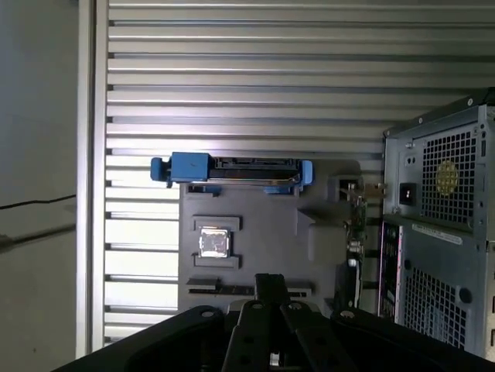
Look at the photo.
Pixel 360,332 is 10.8 in above the work surface.
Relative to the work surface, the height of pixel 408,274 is 2.8 in.
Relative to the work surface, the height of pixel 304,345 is 11.4 in.
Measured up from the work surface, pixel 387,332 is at 10.9 in.
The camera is 14.7 in above the work surface.
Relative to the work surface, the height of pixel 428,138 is 2.8 in.
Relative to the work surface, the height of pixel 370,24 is 0.0 in.
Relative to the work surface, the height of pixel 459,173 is 4.7 in.
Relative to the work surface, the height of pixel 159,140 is 0.0 in.
